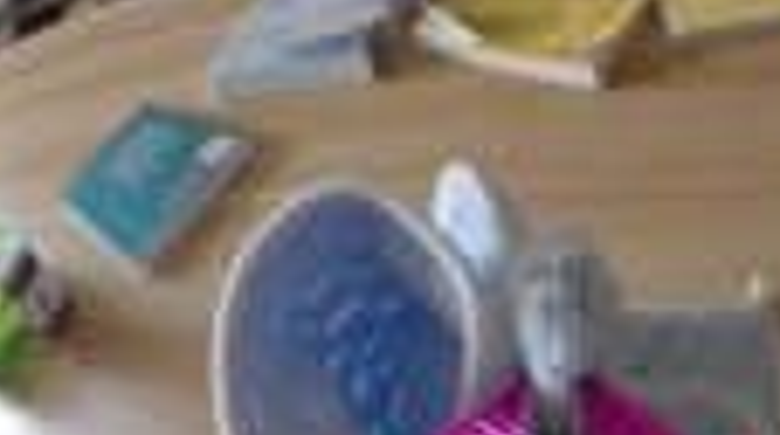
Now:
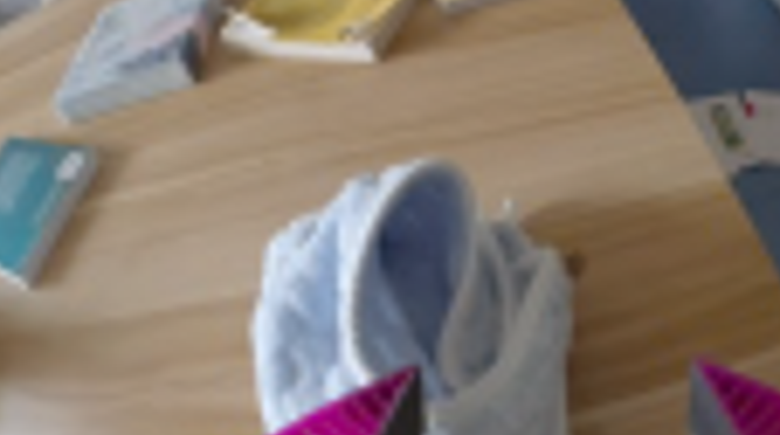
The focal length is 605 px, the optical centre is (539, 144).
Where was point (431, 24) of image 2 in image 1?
[659, 56]
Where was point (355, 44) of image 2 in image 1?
[577, 66]
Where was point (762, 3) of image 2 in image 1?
out of view
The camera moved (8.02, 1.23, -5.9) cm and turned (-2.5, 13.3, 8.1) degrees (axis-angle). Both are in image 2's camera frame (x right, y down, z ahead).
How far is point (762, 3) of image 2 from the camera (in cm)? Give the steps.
Same point in image 1: out of view, so can't triangulate
Depth by eye ≈ 180.2 cm
